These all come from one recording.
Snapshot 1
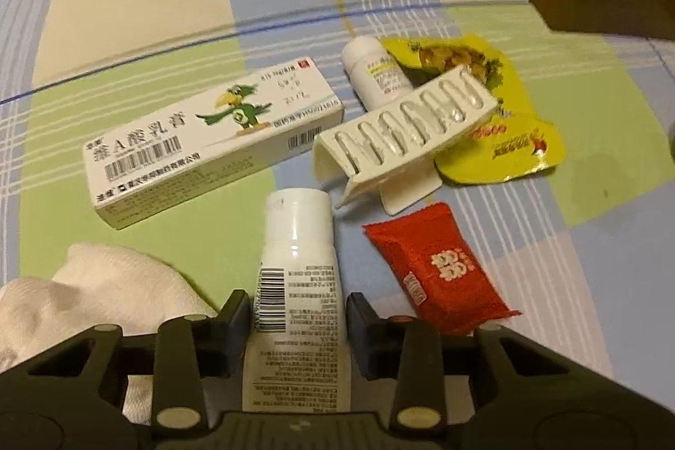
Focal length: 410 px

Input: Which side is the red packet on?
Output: right
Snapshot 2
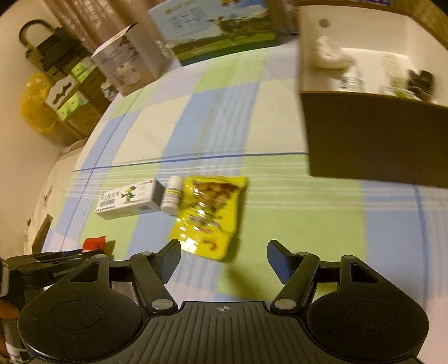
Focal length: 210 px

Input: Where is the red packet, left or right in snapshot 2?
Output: left
